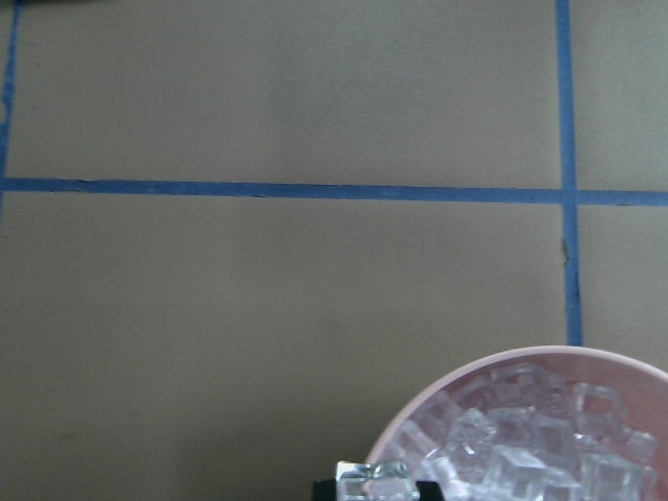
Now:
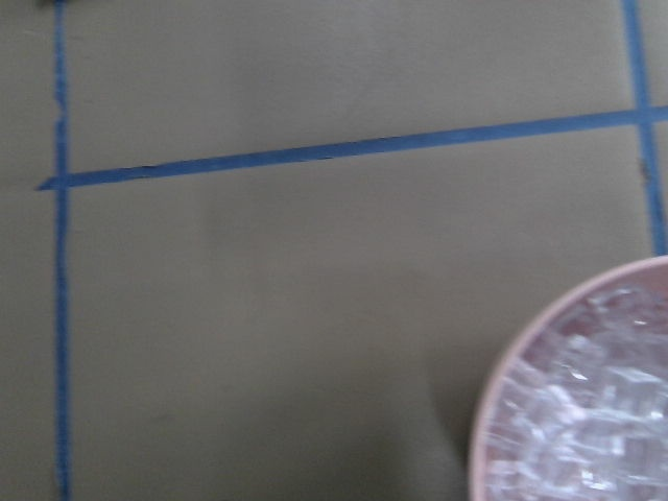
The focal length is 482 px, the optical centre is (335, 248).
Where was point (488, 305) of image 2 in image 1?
[403, 363]
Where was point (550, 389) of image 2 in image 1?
[438, 462]
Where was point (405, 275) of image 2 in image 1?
[326, 323]
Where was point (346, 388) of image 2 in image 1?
[251, 430]
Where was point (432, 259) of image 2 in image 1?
[354, 311]
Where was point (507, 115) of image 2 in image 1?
[444, 180]
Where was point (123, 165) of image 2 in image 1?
[59, 177]
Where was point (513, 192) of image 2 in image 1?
[440, 255]
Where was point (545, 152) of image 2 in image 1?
[475, 221]
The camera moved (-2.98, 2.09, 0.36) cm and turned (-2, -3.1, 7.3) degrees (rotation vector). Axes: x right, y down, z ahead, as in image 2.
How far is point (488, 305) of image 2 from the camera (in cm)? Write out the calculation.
Match in image 1: (403, 363)
Lens distortion: small
Corrected for the turn = (403, 363) rotated by (2, 3.1, -7.3) degrees = (442, 335)
Shift in x = 442 - 488 = -46 px
Pixels from centre = 442 - 335 = 107 px
Depth = (focal length * move right - pixels from centre * move ahead) / shift = (482 * (-2.98) - 107 * 0.36) / (-46) = (-1436.36 - 38.52) / (-46) = -1474.88 / (-46) = 32.1 cm
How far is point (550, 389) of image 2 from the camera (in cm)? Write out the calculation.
Match in image 1: (438, 462)
Lens distortion: small
Corrected for the turn = (438, 462) rotated by (2, 3.1, -7.3) degrees = (489, 429)
Shift in x = 489 - 550 = -61 px
Pixels from centre = 489 - 335 = 154 px
Depth = (focal length * move right - pixels from centre * move ahead) / shift = (482 * (-2.98) - 154 * 0.36) / (-61) = (-1436.36 - 55.44) / (-61) = -1491.8 / (-61) = 24.5 cm
